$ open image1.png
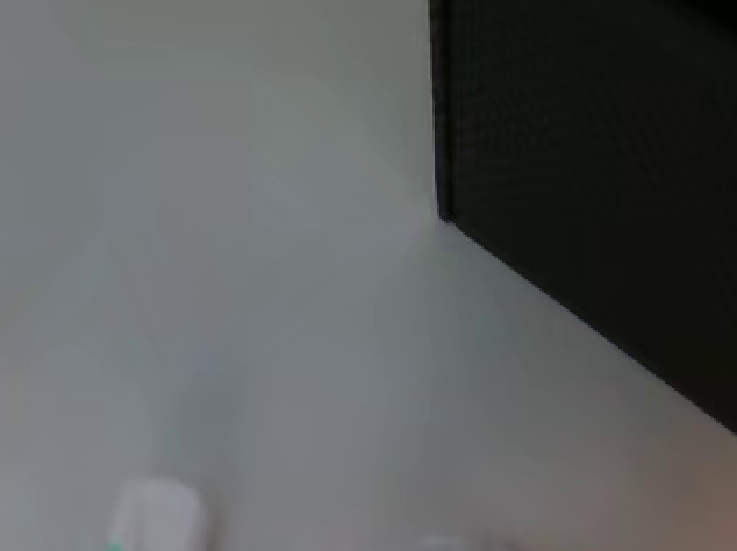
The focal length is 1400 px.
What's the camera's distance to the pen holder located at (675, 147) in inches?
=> approximately 6.7 inches
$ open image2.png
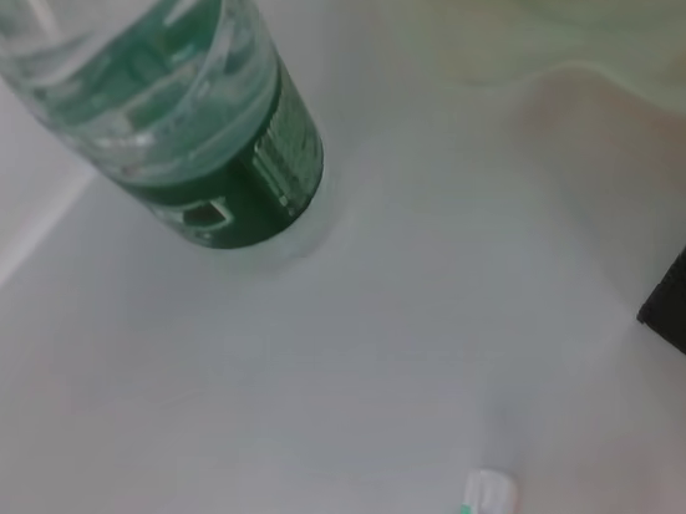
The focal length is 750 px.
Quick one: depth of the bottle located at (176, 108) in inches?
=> approximately 6.7 inches
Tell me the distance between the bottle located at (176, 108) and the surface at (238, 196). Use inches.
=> approximately 1.6 inches
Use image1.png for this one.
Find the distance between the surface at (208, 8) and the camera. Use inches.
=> approximately 10.5 inches
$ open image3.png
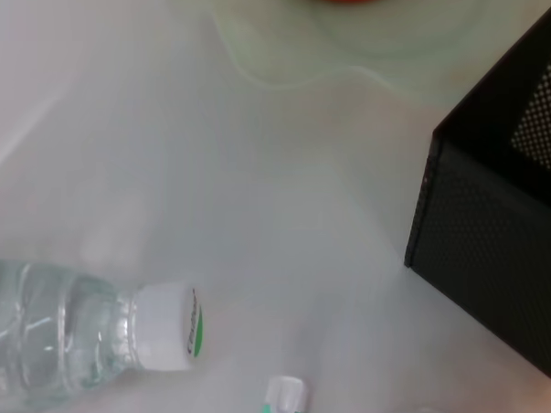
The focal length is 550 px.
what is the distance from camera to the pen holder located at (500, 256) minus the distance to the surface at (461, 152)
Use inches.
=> approximately 1.0 inches
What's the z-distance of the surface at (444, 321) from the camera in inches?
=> approximately 8.7 inches
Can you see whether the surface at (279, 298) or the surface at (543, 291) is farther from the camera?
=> the surface at (279, 298)
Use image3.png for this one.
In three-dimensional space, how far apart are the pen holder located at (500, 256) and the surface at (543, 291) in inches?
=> approximately 0.6 inches
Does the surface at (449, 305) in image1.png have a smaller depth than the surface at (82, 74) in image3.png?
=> yes
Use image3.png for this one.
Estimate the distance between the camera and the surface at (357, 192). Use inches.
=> approximately 9.8 inches
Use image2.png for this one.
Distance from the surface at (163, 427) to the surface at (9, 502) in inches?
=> approximately 2.2 inches
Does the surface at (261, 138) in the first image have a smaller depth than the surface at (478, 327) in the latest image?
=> no
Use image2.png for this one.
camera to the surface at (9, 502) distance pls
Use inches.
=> approximately 10.2 inches
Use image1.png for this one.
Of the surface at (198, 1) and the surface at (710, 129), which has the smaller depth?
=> the surface at (710, 129)
